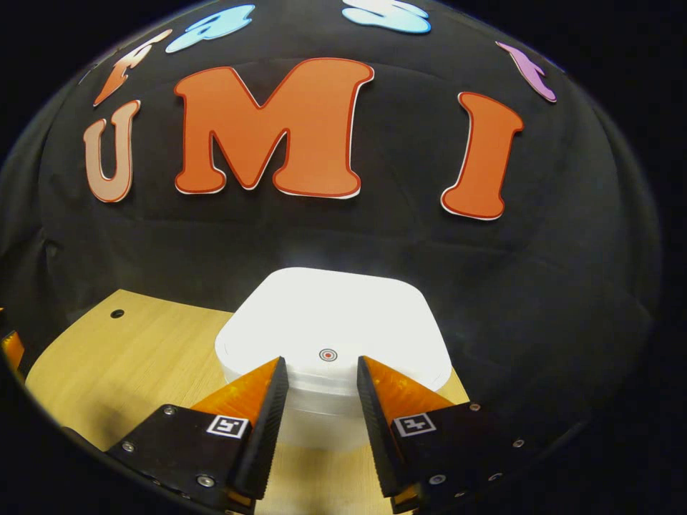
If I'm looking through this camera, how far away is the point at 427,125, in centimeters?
Estimated at 29.9 cm.
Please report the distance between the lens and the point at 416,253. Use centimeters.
Looks like 44.0 cm.
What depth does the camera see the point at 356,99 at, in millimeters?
Looks like 275 mm.
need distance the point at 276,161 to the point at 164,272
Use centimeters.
roughly 46.0 cm
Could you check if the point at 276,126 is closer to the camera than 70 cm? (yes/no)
yes
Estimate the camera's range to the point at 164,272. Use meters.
Estimated at 0.473 m.
